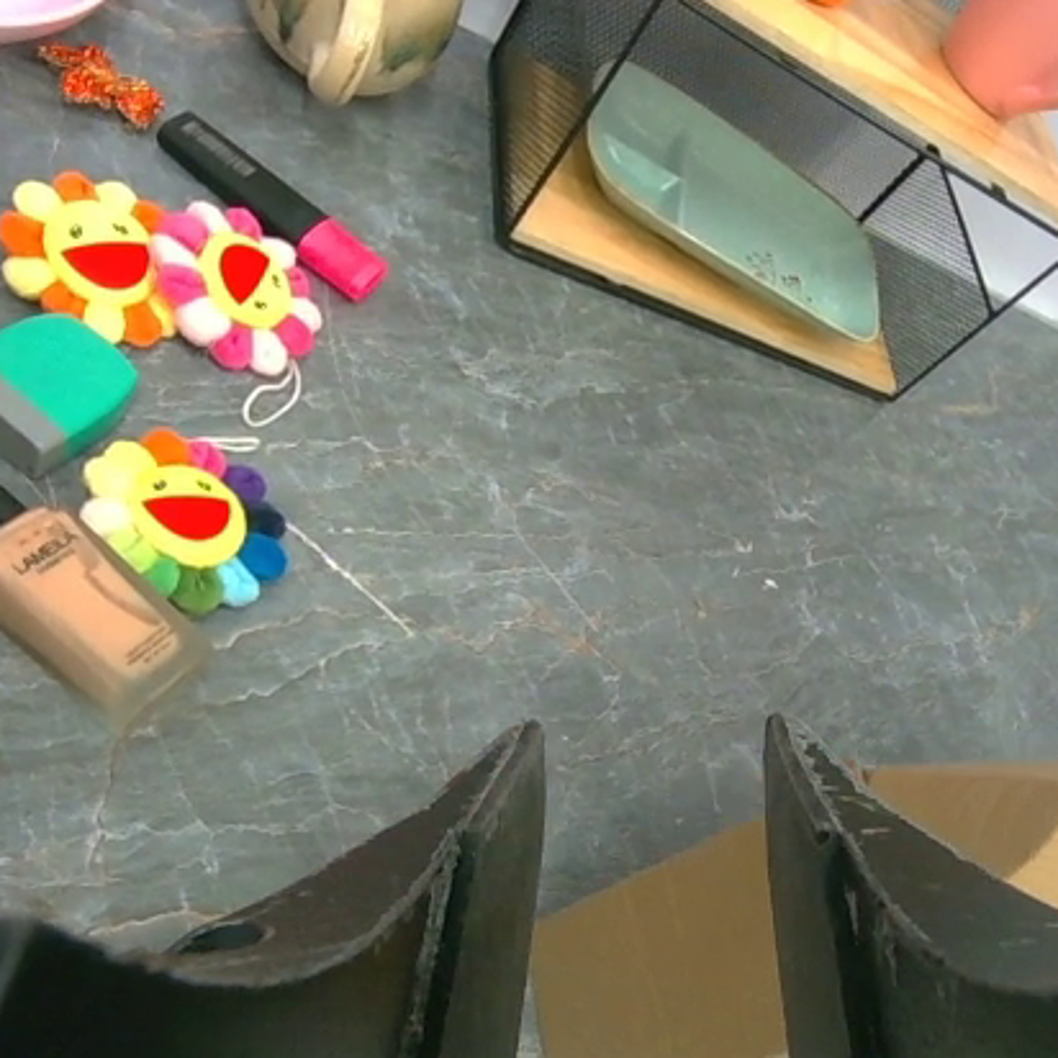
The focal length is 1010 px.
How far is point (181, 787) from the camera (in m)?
0.327
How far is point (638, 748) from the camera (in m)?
0.441
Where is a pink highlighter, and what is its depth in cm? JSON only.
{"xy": [219, 165], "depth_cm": 43.0}
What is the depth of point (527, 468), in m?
0.474
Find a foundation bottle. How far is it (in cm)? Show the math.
Pixel: (42, 576)
Edges: (0, 628), (90, 533)
Size in the image = √((90 − 0)² + (628 − 533)²) = 131 px
Physical size ≈ 4.0 cm
Depth = focal length × physical size ÷ size in the image = 1010 × 4.0 ÷ 131 = 30.8 cm
